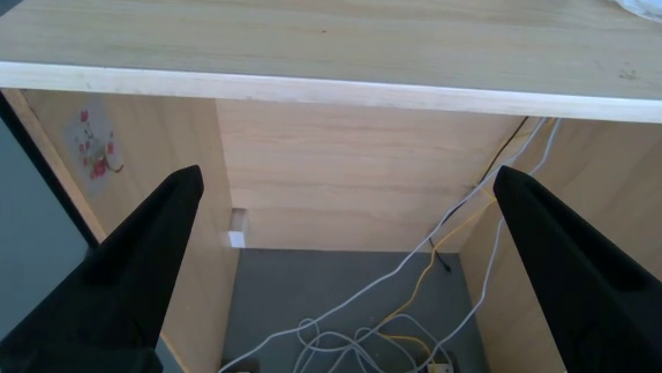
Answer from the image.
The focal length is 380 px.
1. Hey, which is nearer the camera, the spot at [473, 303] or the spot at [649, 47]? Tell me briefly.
The spot at [649, 47], it seems.
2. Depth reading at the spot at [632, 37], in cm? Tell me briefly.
32.5 centimeters.
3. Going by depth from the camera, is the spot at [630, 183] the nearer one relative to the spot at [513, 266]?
Yes
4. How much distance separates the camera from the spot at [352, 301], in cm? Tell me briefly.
112.3 centimeters from the camera.
